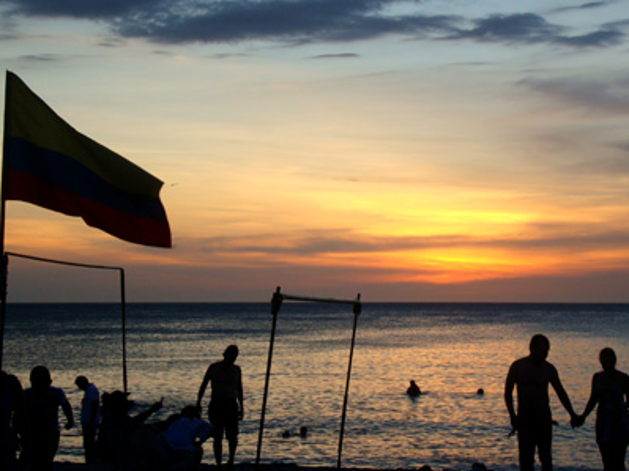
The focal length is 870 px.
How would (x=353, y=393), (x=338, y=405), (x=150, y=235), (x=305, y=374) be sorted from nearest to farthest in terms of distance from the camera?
(x=150, y=235) → (x=338, y=405) → (x=353, y=393) → (x=305, y=374)

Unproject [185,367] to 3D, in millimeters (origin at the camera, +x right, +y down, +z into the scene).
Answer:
(-9200, 9450, 62861)

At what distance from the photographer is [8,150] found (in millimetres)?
8399

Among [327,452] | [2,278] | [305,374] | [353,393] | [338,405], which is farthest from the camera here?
[305,374]

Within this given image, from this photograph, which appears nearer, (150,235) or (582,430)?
(150,235)

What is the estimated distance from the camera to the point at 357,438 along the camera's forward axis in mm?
29878

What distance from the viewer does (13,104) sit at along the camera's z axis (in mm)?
8511

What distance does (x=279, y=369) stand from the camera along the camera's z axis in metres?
61.4

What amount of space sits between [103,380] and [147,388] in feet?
20.4

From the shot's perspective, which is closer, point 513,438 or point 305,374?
point 513,438

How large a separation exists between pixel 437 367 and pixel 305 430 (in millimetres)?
35342

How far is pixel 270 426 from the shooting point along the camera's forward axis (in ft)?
106

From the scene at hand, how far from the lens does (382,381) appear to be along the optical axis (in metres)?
52.4

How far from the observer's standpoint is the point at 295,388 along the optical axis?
4769cm

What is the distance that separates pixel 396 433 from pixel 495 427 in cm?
408

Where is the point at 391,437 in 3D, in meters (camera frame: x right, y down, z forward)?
(2.67, 6.96, 30.07)

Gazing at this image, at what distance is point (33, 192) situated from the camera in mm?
8741

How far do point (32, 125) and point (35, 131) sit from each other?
0.22 feet

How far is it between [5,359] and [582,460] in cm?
5949

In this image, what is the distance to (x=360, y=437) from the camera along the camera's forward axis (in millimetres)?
30217

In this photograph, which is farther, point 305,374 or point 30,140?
point 305,374

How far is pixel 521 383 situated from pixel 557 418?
24114 mm

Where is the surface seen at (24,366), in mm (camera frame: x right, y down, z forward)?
(-21201, 9579, 65067)
